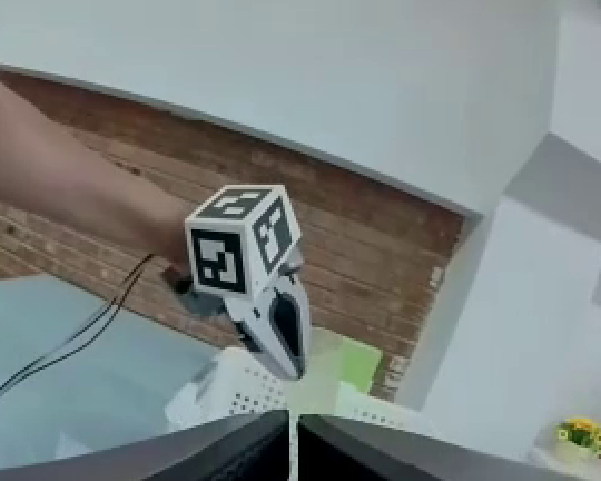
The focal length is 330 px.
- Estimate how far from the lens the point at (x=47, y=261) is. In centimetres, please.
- Approximately 103.7 cm
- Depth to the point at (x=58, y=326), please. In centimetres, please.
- Approximately 74.6 cm
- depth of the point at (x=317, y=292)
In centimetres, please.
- Approximately 103.9 cm
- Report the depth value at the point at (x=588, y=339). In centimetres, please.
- Approximately 101.6 cm
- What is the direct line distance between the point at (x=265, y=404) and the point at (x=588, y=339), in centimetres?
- Approximately 125.0 cm
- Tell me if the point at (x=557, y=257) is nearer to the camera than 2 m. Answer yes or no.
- Yes
